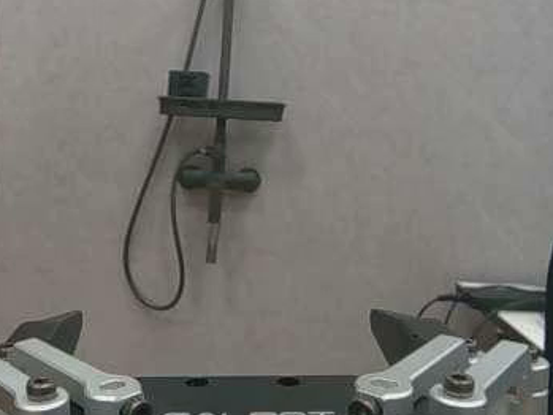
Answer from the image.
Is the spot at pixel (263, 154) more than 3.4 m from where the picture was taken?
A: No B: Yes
A: No
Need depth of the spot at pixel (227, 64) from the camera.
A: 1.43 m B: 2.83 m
A: 1.43 m
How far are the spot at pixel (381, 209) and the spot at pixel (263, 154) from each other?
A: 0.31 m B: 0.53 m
A: 0.31 m
